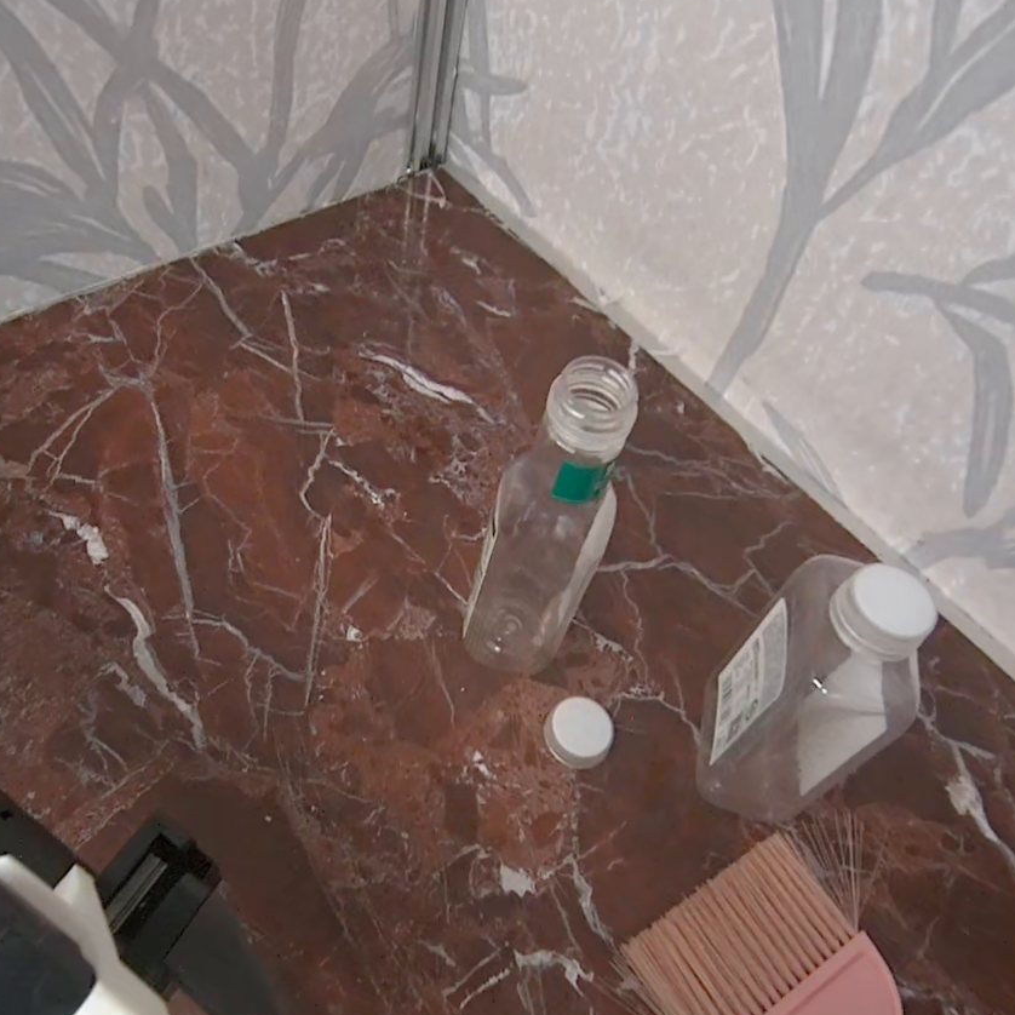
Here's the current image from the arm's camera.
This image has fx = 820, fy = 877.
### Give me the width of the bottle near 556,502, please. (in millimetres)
61

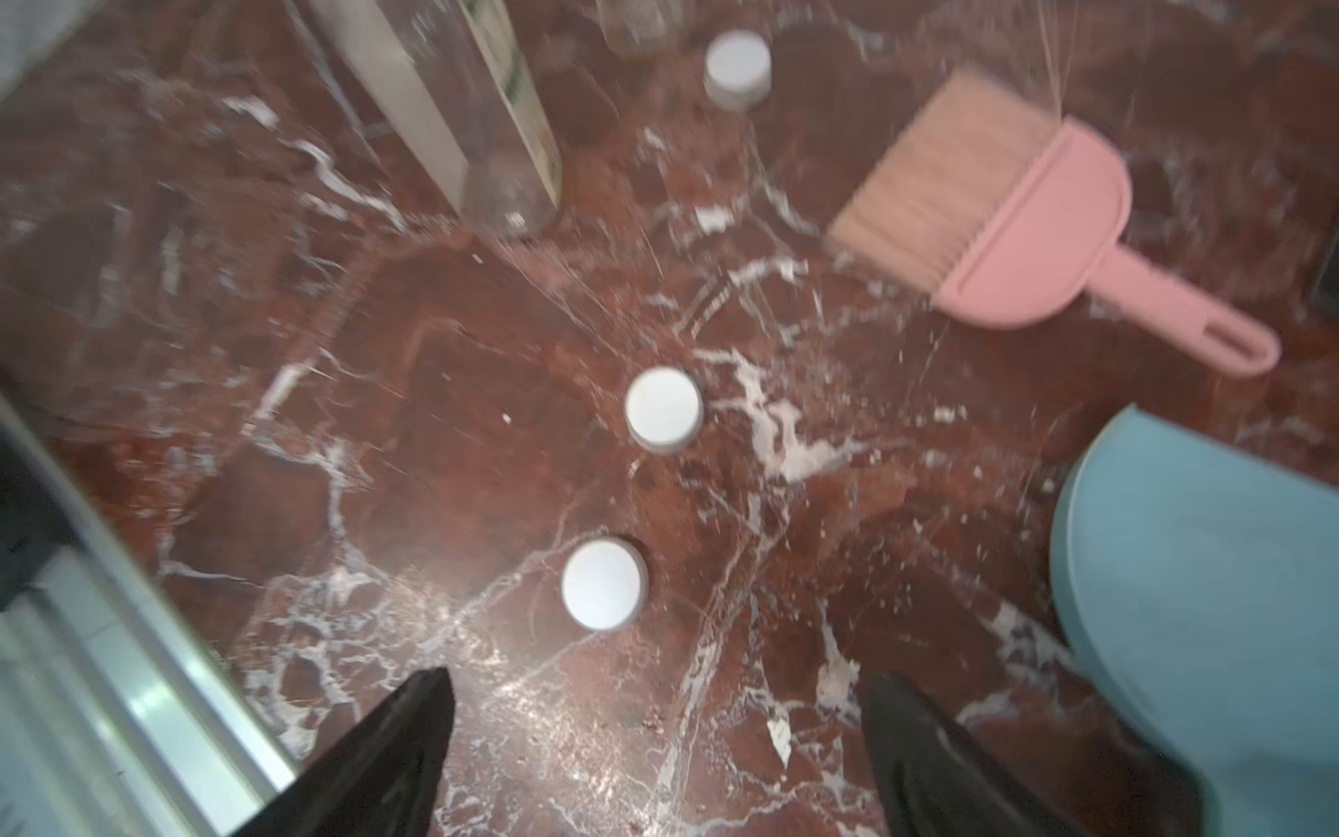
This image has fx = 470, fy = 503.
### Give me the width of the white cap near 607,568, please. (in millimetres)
41

